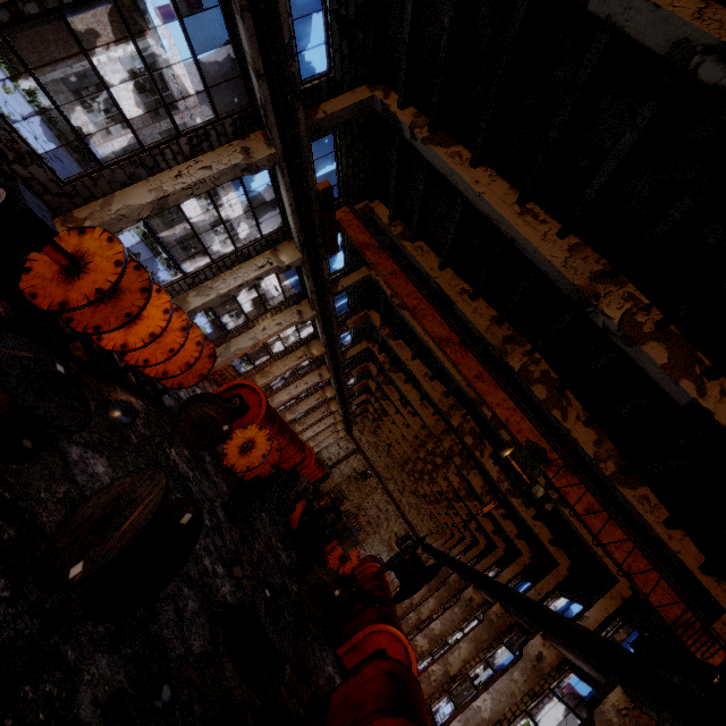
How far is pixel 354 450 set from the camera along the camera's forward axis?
46906 mm

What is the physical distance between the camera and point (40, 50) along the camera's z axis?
72.4 ft

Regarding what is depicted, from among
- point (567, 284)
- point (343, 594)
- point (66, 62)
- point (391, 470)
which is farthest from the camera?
point (391, 470)

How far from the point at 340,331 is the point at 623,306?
16.6 metres

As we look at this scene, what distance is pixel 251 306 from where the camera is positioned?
4881cm

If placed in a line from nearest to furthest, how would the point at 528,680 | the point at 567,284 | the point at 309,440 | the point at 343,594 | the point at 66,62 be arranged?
the point at 567,284 → the point at 343,594 → the point at 528,680 → the point at 66,62 → the point at 309,440

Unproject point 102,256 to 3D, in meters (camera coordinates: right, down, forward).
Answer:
(-5.02, -2.05, 7.00)

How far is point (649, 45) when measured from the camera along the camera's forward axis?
202 inches

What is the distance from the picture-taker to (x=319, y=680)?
9875 millimetres

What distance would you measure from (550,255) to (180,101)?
95.6 feet

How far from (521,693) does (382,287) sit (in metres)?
17.2

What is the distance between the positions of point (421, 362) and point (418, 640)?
15.9 metres

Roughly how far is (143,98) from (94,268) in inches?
2328

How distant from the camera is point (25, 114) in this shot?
17.4 m

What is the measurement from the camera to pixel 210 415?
10.8m

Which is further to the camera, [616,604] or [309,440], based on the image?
[309,440]

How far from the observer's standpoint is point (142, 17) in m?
21.7

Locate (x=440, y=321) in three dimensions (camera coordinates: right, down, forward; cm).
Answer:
(255, -136, 1192)

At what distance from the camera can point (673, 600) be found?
29.4ft

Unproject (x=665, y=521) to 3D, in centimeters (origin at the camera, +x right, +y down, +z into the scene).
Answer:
(875, 458, 1051)

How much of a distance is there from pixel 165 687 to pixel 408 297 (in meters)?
10.7

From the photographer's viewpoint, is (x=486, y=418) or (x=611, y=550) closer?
(x=611, y=550)

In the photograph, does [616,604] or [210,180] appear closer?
[210,180]
